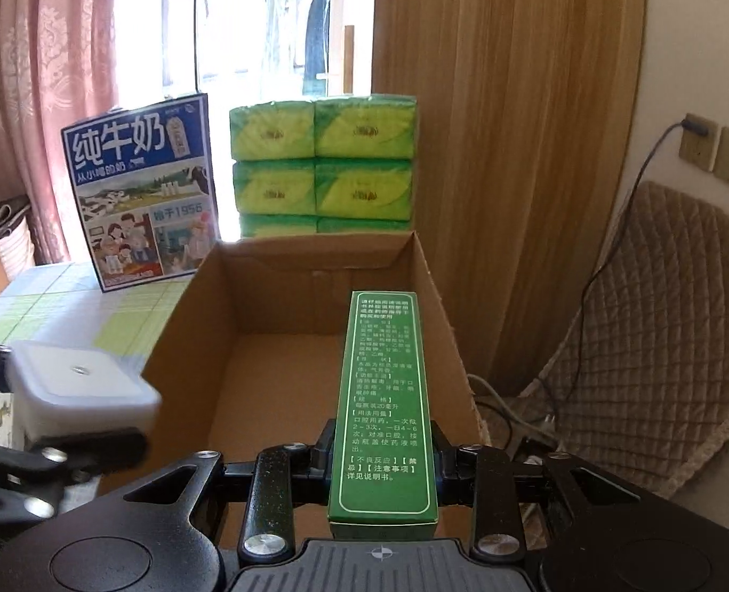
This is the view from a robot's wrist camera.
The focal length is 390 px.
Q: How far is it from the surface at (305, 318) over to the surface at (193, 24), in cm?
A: approx. 149.4 centimetres
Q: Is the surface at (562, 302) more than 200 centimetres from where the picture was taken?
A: no
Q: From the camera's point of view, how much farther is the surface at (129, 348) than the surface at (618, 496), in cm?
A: approx. 39.1 centimetres
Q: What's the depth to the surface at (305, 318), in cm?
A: approx. 45.8 centimetres
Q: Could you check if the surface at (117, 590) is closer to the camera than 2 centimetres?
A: no
